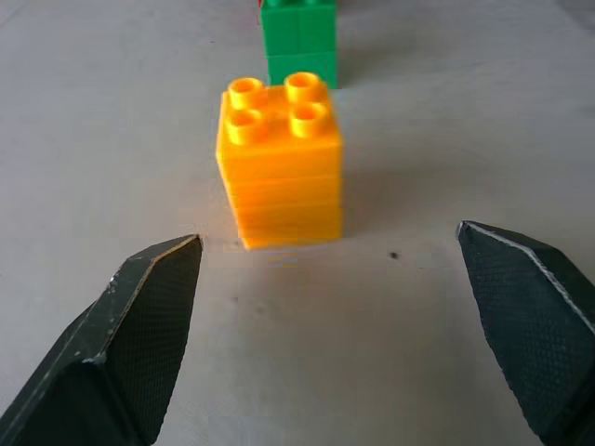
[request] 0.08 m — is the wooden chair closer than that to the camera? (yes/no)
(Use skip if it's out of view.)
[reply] skip
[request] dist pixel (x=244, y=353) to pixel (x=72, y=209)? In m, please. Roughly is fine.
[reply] 0.09
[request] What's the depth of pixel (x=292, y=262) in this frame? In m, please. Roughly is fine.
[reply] 0.12
